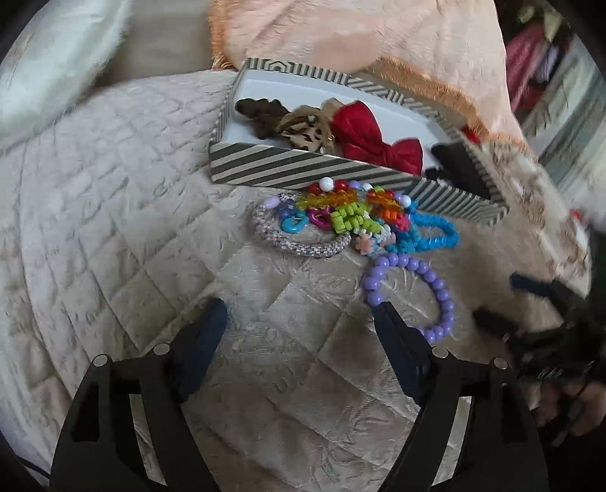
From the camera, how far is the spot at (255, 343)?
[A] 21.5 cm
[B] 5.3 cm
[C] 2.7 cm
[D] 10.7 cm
[D] 10.7 cm

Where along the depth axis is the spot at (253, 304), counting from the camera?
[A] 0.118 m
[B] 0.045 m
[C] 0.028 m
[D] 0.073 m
[A] 0.118 m

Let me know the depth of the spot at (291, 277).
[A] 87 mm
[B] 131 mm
[B] 131 mm

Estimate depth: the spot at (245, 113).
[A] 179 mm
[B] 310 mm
[A] 179 mm

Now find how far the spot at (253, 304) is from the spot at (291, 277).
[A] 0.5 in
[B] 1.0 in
[B] 1.0 in

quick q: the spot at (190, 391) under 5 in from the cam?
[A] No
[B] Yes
[B] Yes

